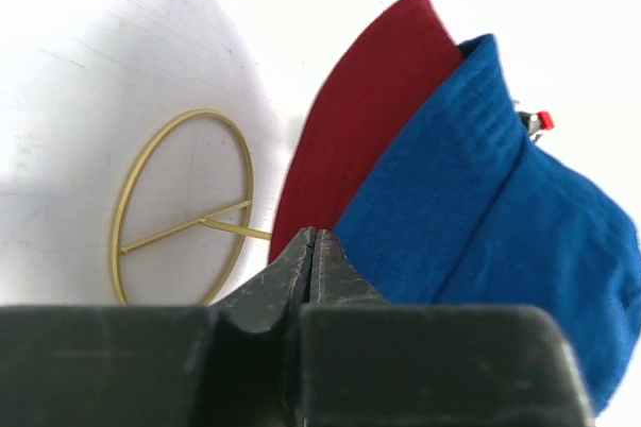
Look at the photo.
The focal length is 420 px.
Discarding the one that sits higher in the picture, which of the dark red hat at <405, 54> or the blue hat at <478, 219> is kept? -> the blue hat
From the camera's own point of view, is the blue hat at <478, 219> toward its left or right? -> right
